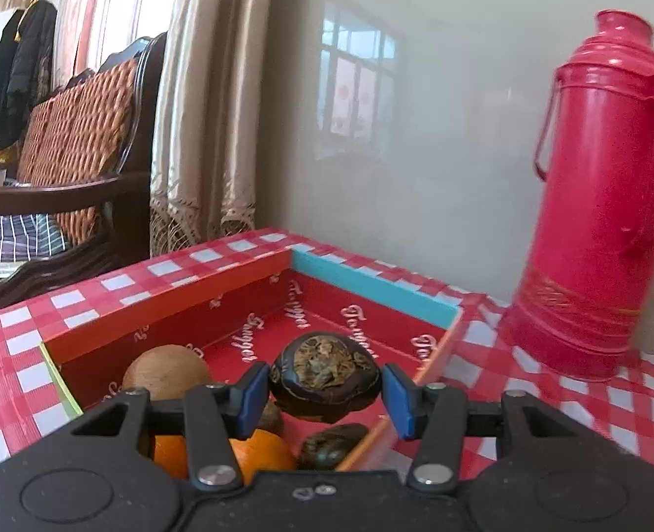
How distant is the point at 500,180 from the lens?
42.1 centimetres

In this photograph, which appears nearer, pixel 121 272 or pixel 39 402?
pixel 39 402

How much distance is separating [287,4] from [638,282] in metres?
0.670

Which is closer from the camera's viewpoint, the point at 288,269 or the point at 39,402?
the point at 39,402

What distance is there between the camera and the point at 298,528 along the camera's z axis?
0.141ft

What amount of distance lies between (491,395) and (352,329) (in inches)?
5.18

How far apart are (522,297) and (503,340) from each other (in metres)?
0.049

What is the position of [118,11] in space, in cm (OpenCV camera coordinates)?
(-87.8, -109.6, 108.9)

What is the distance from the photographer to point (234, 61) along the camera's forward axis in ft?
1.741

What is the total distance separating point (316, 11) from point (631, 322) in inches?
24.69

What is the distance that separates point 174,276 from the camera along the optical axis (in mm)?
387

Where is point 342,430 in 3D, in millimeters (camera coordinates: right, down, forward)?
(8, 81, 169)

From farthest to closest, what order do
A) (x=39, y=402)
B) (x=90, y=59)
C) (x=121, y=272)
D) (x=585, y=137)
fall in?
1. (x=90, y=59)
2. (x=121, y=272)
3. (x=585, y=137)
4. (x=39, y=402)

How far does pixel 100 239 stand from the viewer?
65.9cm

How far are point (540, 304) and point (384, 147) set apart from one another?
1.029 feet

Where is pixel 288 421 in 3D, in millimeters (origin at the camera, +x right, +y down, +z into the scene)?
(-24, 96, 212)

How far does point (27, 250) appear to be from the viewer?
65.1cm

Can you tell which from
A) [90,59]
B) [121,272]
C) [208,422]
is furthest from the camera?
[90,59]

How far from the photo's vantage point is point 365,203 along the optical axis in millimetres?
545

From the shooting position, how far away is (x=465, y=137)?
0.436 metres

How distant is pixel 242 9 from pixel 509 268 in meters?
0.576

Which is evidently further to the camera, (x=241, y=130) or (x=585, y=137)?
(x=241, y=130)

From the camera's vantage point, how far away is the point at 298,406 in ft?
0.378
